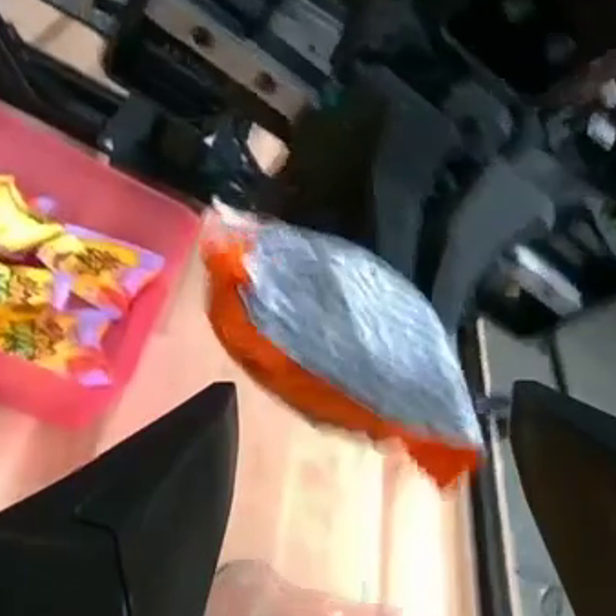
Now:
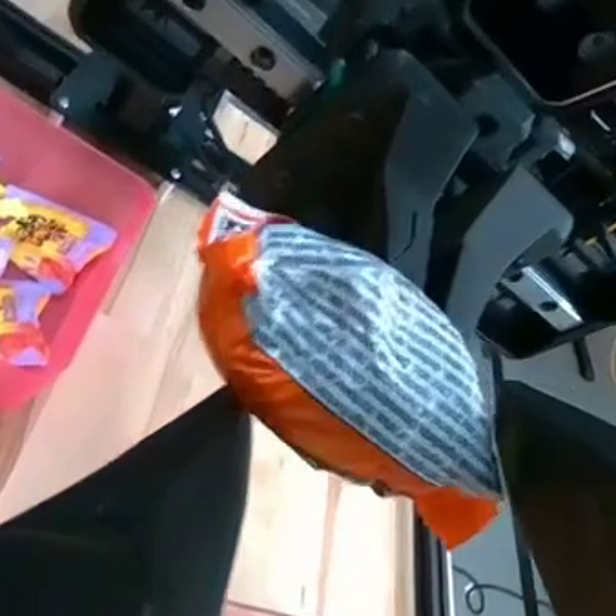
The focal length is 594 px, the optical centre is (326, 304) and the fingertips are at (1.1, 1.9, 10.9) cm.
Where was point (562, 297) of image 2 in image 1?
[564, 284]
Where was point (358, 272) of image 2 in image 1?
[341, 263]
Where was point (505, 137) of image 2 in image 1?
[489, 135]
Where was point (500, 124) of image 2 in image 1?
[481, 125]
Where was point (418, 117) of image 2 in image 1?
[402, 124]
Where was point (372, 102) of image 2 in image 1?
[359, 114]
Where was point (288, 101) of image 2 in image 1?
[289, 118]
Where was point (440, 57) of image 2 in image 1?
[423, 70]
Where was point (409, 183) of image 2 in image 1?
[396, 183]
